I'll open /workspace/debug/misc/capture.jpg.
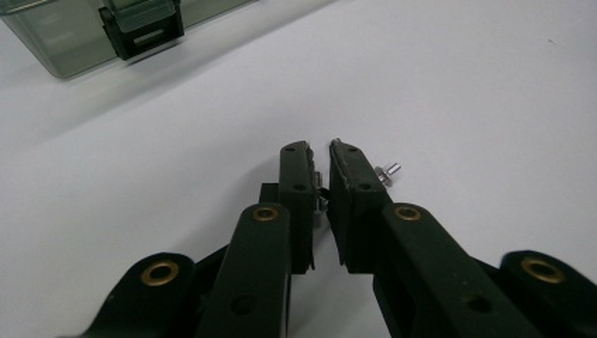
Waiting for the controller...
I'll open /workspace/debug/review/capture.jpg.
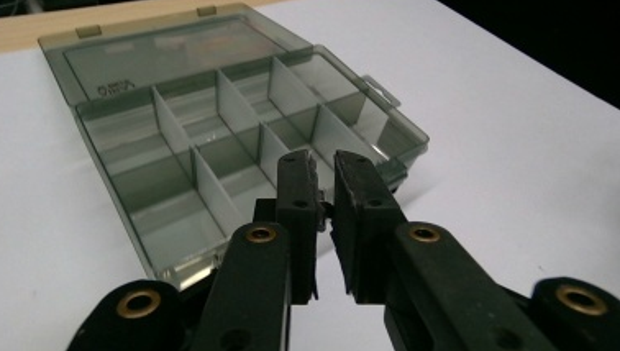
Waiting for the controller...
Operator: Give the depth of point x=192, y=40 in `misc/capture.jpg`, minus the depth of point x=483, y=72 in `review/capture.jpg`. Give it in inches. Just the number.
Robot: -11.0
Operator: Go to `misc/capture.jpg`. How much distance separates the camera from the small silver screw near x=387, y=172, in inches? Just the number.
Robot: 4.8
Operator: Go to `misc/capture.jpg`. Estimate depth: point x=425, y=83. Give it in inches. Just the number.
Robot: 5.7
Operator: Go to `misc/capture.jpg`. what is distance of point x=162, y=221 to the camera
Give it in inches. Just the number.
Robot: 4.0
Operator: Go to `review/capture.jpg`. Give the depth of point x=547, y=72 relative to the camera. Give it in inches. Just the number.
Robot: 17.5
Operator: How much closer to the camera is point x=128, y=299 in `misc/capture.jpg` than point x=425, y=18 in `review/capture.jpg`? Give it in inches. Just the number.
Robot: 16.9
